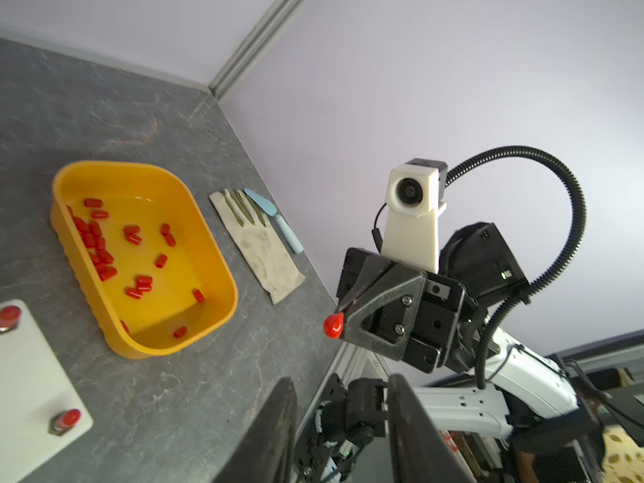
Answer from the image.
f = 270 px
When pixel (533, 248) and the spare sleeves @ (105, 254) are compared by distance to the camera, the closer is the spare sleeves @ (105, 254).
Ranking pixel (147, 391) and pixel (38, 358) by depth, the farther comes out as pixel (147, 391).
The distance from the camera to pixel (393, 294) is 16 cm.
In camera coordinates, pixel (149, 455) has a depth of 32 cm.
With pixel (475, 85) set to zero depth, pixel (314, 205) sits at 19 cm.
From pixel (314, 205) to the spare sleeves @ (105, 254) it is 47 cm.
